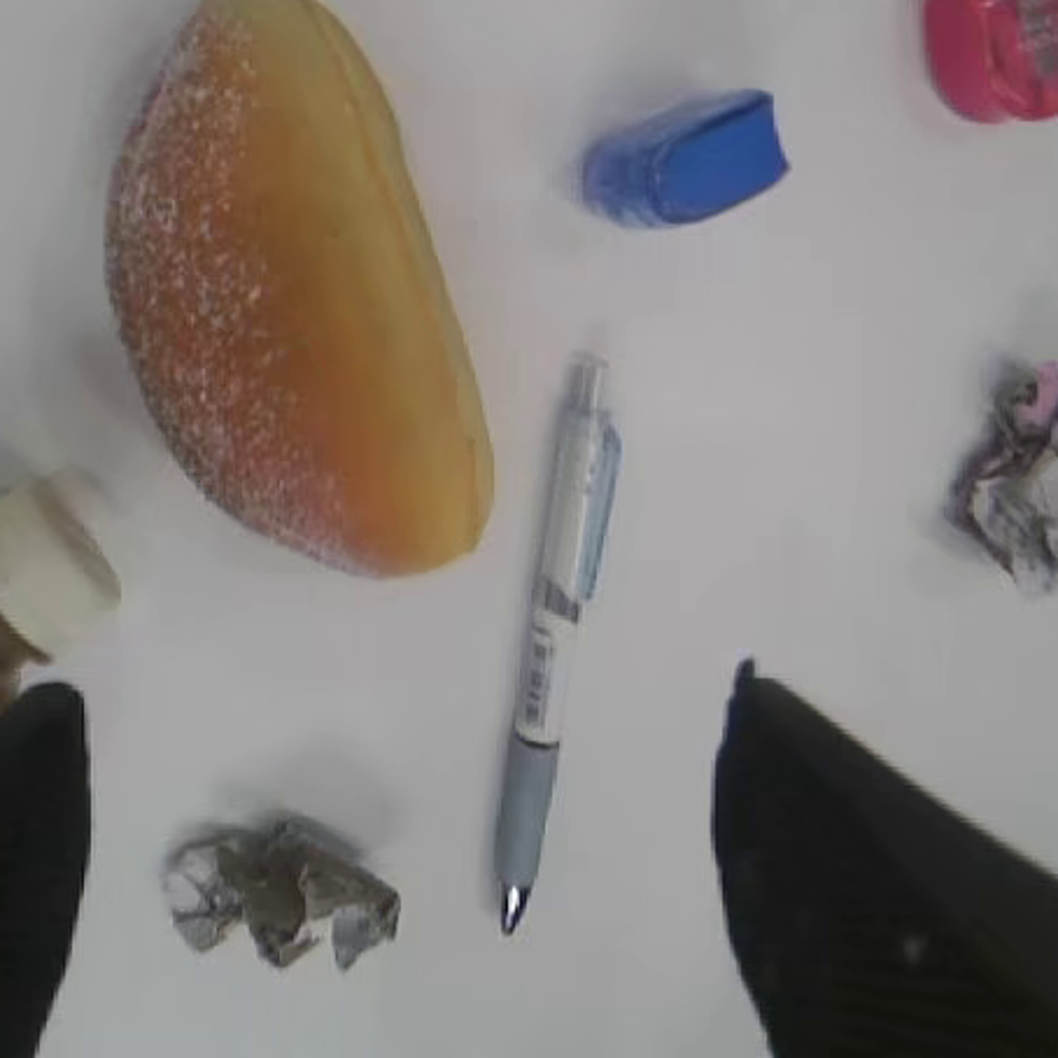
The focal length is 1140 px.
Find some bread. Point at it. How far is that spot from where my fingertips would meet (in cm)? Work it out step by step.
Where the fingertips would meet: at (404, 762), depth ≈ 12.0 cm
Bread: at (285, 318), depth ≈ 19.5 cm
Ahead = object depth - fingertip depth = 19.5 - 12.0 = 7.5 cm
Right of the fingertips ≈ -1.9 cm
Down from the fingertips ≈ -5.6 cm
Straight-line distance = √(ahead² + right² + down²) = √(7.5² + (-1.9)² + (-5.6)²) = 9.6 cm
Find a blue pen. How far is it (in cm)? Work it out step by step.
Location: (586, 464)
Edge pixels: (512, 934), (602, 363)
Size in pixels = √((602 - 512)² + (934 - 363)²) = 578 px
Real size ≈ 15.1 cm
Distance = focal length · real size / size in pixels = 1140 · 15.1 / 578 = 29.8 cm
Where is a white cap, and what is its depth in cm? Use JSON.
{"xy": [38, 562], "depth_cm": 22.0}
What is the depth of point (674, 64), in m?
0.26
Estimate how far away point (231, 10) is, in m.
0.20
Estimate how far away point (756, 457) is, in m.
0.29
